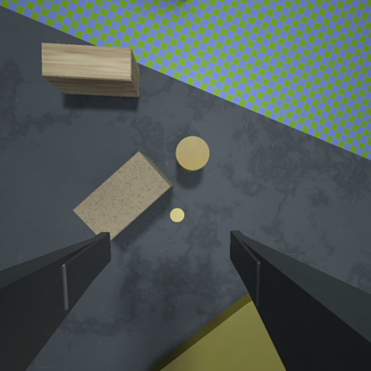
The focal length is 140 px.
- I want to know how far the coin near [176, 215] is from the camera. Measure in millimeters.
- 192 millimeters, roughly.
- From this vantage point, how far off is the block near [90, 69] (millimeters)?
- I'd say 152 millimeters.
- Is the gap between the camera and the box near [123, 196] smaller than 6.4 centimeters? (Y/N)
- N
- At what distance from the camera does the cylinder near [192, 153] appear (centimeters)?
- 15.4 centimeters, roughly.
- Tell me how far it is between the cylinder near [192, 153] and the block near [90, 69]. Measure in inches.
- Best guess: 5.6 inches.
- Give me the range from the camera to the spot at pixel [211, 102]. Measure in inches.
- It's roughly 7.5 inches from the lens.
